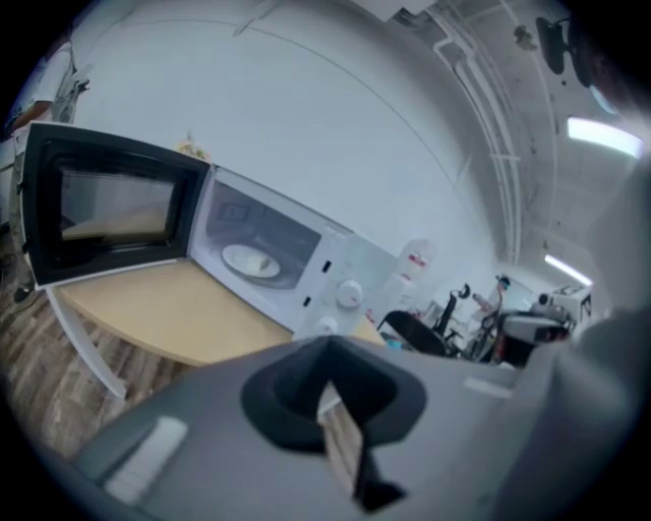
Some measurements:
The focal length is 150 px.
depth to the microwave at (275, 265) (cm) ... 40.6
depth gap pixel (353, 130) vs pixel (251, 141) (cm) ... 15.0
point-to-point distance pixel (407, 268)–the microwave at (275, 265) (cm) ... 159.3
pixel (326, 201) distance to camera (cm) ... 107.4
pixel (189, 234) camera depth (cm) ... 28.5
